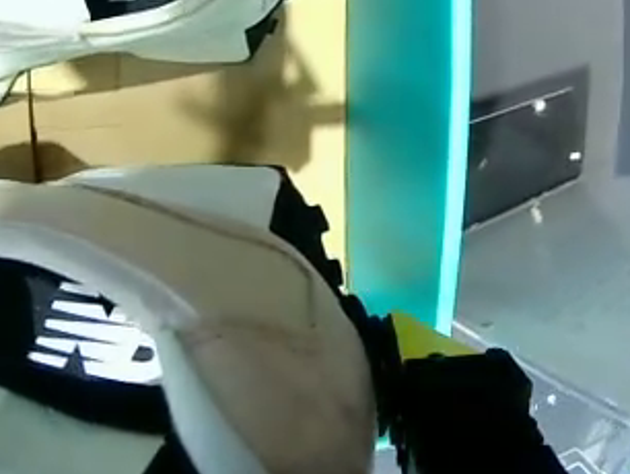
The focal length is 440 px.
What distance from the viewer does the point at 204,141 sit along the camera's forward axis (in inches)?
10.34

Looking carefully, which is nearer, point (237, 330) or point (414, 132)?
point (237, 330)

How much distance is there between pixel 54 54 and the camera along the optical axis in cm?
15.0

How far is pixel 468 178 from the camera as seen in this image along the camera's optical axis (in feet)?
1.04

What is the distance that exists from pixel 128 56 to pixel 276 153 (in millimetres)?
114

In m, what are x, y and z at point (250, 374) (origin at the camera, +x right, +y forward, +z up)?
(-0.011, 0.069, -0.023)

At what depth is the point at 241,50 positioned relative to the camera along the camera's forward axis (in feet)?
0.73

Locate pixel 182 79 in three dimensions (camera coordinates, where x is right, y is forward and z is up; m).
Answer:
(-0.083, 0.246, 0.092)

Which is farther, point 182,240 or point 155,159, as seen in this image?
point 155,159

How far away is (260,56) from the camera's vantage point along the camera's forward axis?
250mm

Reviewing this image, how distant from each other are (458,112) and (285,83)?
143 mm

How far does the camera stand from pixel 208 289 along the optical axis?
0.08m

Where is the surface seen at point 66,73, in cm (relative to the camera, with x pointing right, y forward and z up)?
(-16.0, 22.8, 9.3)

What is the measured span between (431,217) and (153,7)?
0.543 ft

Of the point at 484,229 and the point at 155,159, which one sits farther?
the point at 484,229

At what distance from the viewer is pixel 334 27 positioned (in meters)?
0.25

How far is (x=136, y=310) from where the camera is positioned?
0.235 ft

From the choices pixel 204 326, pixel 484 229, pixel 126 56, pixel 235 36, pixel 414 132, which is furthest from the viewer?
pixel 484 229

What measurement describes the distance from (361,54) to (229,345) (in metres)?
0.20

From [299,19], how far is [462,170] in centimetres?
15.6

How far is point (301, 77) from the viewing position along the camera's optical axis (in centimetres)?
25.9

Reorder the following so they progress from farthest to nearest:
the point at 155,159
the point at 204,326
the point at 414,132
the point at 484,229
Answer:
the point at 484,229
the point at 155,159
the point at 414,132
the point at 204,326

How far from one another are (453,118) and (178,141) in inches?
6.99
